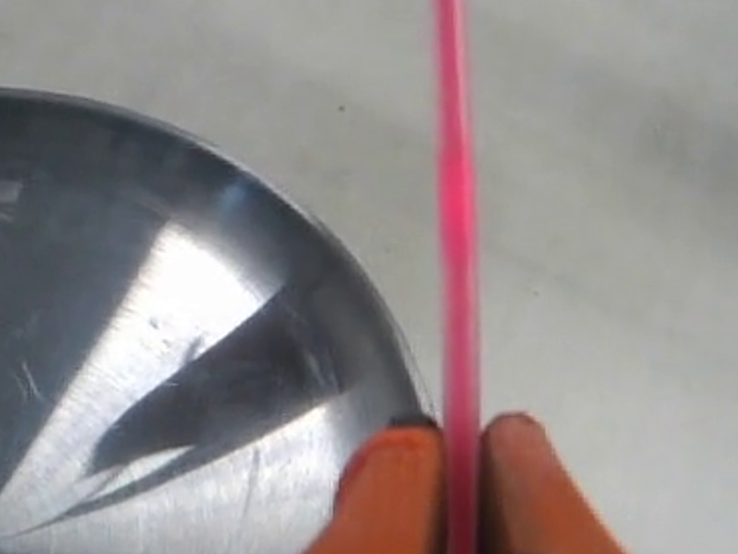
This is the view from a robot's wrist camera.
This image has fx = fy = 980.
How far are the spot at pixel [584, 454] and the stick at pixel [454, 87] from each other? Answer in centimeters. No need to be exact. Leave out the unit. 13
Can you estimate how far the spot at pixel [696, 163] is from the spot at pixel [534, 211]? Answer in centimeters. No need to be exact. Leave out the unit. 7
What's the distance to the stick at pixel [454, 87] from the camera position? Answer in centimeters. No need to be exact. Leave out the unit. 34
Say the depth of the spot at pixel [534, 211]. Answer in centimeters. No need to be exact. Leave out the unit. 34
So how far away from us is the spot at pixel [472, 275] in this picture? Answer in centimeters. No need to be exact. Leave out the unit. 33
Give the depth of the spot at pixel [105, 45] relative to the camera. Answer in centimeters. No need to be exact. Leave out the unit. 33
What distance is the spot at pixel [696, 163] from the camera at? Answer in centimeters. No need to be exact. Leave out the unit. 36
